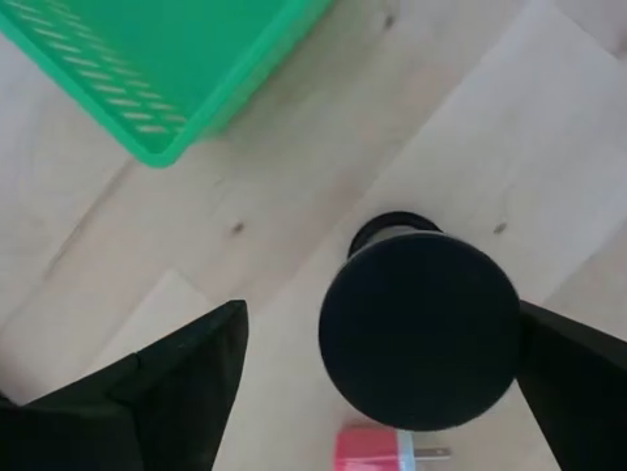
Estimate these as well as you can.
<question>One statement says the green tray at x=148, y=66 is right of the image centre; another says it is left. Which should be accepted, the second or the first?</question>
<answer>the second</answer>
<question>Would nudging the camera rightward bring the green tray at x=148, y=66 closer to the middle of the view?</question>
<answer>no</answer>
